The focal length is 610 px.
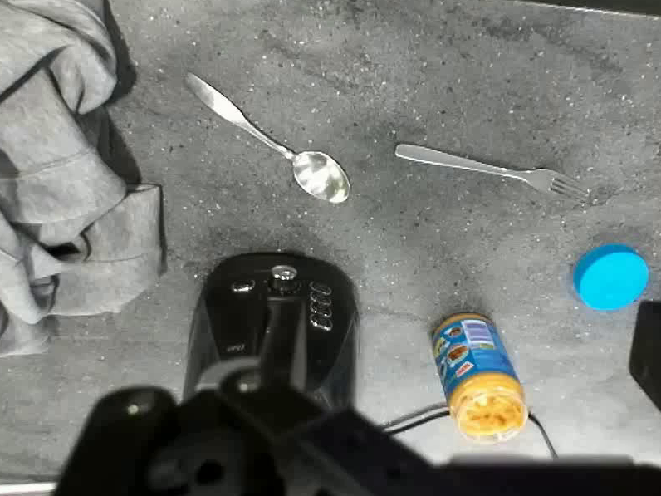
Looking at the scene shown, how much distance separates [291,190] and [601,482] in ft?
1.626

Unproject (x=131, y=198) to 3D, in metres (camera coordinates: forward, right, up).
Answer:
(0.554, -0.178, 0.044)

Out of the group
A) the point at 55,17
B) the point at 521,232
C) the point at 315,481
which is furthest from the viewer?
the point at 521,232

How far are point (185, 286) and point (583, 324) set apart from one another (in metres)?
0.436

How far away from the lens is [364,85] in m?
0.524

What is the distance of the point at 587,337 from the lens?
68.4 cm

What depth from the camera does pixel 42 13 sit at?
458mm

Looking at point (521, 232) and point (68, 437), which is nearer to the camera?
point (521, 232)

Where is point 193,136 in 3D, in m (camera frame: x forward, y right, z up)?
(0.543, -0.120, 0.098)

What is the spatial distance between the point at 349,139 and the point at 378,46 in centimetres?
8.5

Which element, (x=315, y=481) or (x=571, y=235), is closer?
(x=315, y=481)

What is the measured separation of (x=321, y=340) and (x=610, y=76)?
0.341 m

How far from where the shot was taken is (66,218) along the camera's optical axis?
0.514 metres

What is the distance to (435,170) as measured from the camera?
1.860ft

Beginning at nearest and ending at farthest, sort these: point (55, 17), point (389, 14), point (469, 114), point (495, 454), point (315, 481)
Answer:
point (315, 481)
point (55, 17)
point (389, 14)
point (469, 114)
point (495, 454)

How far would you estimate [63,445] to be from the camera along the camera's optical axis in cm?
73.3

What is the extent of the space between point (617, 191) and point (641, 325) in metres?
0.482

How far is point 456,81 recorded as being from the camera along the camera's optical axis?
52.5 centimetres

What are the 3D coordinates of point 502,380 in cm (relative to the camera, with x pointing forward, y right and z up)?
(56.5, 16.2, -12.5)

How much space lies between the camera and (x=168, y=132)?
1.774 ft

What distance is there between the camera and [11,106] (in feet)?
1.509

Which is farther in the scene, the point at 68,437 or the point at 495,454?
the point at 495,454

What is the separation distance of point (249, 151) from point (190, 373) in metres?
0.204
